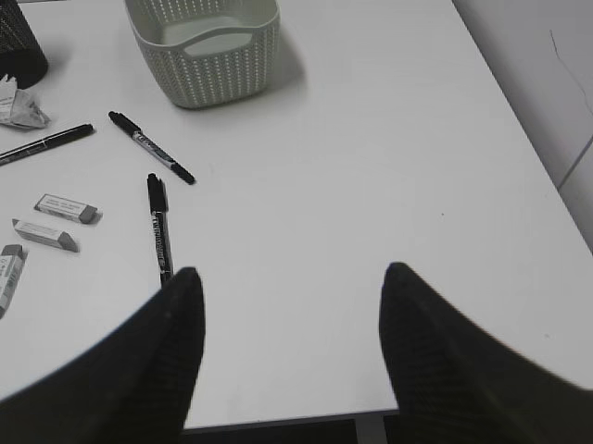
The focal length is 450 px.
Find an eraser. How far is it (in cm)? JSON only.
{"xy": [54, 205], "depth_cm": 42.2}
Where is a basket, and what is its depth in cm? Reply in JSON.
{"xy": [208, 50], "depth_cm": 49.7}
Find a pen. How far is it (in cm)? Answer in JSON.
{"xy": [131, 129], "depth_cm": 48.6}
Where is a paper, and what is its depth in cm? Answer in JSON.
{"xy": [19, 110], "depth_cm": 48.3}
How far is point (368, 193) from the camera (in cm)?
43.6
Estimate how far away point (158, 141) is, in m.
0.484
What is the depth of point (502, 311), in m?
0.362
